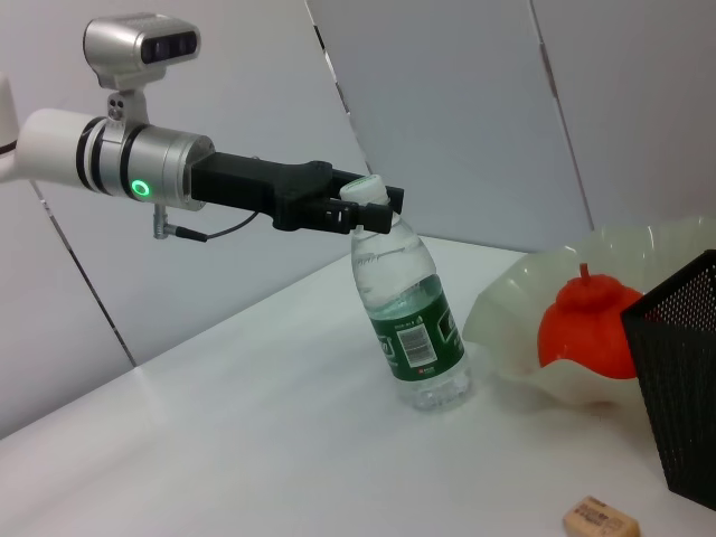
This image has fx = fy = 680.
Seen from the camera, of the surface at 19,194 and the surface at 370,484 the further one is the surface at 19,194.
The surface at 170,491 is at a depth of 55.5 centimetres.
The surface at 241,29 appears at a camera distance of 87.2 centimetres.
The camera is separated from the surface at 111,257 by 85.5 centimetres.
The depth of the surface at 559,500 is 38.7 centimetres.
